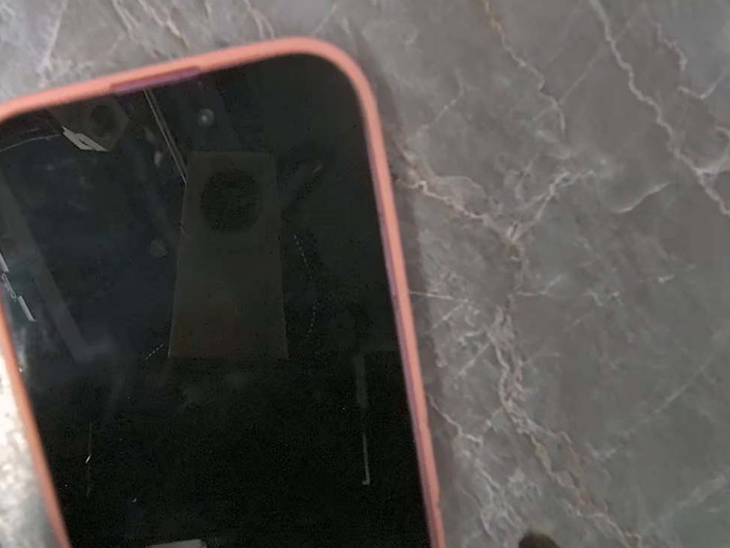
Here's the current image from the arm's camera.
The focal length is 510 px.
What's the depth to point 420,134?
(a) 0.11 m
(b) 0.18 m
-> (a) 0.11 m
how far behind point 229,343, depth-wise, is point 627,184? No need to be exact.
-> 0.03 m
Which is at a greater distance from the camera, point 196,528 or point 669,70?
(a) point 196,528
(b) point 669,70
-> (b) point 669,70
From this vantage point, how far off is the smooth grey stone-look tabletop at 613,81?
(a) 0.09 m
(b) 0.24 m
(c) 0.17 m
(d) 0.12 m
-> (d) 0.12 m
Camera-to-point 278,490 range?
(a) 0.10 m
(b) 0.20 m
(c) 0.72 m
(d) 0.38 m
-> (a) 0.10 m
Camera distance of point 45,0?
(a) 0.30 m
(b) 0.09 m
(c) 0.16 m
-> (b) 0.09 m
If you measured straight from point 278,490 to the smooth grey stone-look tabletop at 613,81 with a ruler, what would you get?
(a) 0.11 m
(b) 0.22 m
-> (a) 0.11 m
